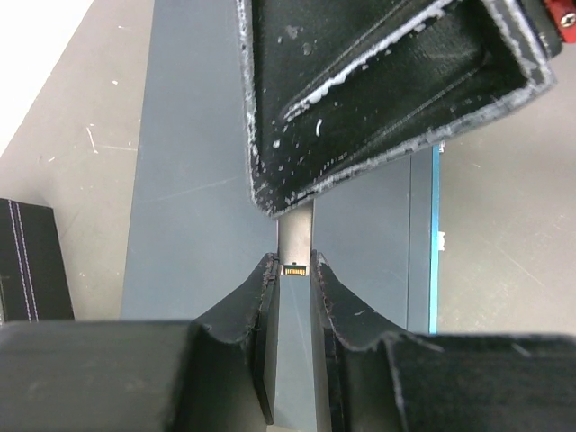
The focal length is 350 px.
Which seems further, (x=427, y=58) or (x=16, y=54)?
(x=16, y=54)

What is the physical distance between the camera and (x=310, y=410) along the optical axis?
0.900ft

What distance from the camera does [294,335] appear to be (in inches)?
11.27

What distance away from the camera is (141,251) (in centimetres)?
34.6

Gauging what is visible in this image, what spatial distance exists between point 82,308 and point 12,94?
1.067 ft

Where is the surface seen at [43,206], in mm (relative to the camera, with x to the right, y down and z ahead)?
(-318, -13, 443)

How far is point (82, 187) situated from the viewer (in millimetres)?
441

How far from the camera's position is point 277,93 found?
3.32 inches

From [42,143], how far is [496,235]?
0.557m

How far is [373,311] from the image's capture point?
8.6 cm

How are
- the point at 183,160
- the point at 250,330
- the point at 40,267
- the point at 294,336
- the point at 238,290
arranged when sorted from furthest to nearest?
the point at 40,267 > the point at 183,160 > the point at 294,336 > the point at 238,290 > the point at 250,330

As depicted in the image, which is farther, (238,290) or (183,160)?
(183,160)

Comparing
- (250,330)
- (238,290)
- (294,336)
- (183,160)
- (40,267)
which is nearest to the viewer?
(250,330)

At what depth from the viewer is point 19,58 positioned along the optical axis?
0.476 metres

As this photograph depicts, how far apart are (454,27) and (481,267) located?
0.264 m

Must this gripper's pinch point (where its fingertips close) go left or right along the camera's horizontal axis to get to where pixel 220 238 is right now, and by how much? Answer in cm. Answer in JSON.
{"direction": "left", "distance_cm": 6.7}

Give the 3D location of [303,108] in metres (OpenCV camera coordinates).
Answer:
(0.003, -0.026, 0.085)

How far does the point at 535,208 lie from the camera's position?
279mm

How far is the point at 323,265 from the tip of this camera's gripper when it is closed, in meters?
0.023

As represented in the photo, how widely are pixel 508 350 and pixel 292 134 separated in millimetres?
70

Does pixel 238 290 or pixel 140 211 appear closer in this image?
pixel 238 290

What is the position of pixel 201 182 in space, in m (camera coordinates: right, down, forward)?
(-0.087, -0.033, 0.333)

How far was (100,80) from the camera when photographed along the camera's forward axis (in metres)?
0.456

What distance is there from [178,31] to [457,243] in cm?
34.6

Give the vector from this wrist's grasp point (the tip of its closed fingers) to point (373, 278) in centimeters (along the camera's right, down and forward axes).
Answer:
(6.1, 2.9, 12.3)

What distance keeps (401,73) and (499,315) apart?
271mm

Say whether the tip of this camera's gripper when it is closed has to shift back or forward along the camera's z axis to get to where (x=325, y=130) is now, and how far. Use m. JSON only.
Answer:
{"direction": "back", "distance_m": 0.062}
